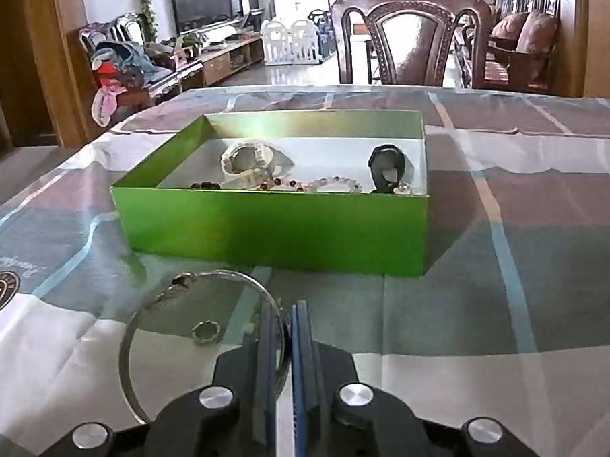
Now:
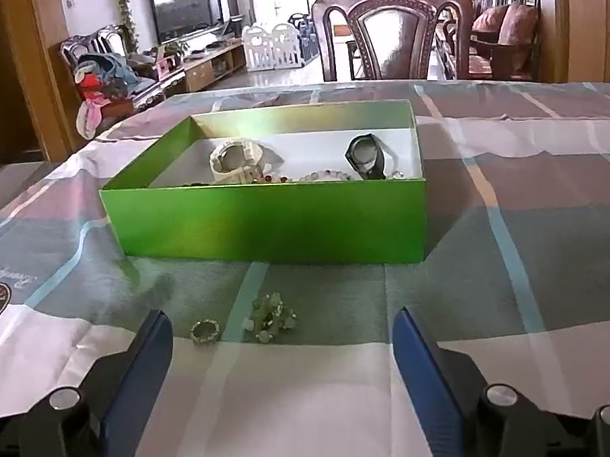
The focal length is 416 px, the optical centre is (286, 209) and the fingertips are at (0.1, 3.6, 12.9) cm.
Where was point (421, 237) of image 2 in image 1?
[422, 251]
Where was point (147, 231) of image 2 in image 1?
[154, 228]
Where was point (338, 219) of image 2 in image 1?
[342, 228]
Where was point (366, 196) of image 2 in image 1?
[371, 207]
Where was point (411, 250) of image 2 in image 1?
[412, 263]
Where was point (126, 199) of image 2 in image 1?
[135, 197]
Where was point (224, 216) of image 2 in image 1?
[231, 219]
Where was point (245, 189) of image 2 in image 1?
[252, 194]
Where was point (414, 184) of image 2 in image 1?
[418, 199]
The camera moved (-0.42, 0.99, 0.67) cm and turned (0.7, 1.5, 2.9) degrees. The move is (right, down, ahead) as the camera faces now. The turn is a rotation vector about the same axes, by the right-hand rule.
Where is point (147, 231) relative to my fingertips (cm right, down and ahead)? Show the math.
Same point in image 1: (154, 228)
Lens distortion: too large to triangulate
Depth by eye ≈ 35.4 cm
Right of the camera ≈ -12.4 cm
Down from the camera ≈ 1.9 cm
From the fingertips = (right, down, depth) - fingertips = (-12.4, 1.9, 35.4) - (0.1, 3.6, 12.9) = (-12.5, -1.7, 22.5) cm
Between the fingers? no
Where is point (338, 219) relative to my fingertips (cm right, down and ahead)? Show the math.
Same point in image 1: (342, 228)
Lens distortion: too large to triangulate
Depth by eye ≈ 30.4 cm
Right of the camera = (x - centre x) × depth / focal length = (338 - 286) × 30.4 / 416 = 3.8 cm
Down from the camera = (y - centre y) × depth / focal length = (219 - 209) × 30.4 / 416 = 0.7 cm
From the fingertips = (right, down, depth) - fingertips = (3.8, 0.7, 30.4) - (0.1, 3.6, 12.9) = (3.7, -2.9, 17.5) cm
Between the fingers? no
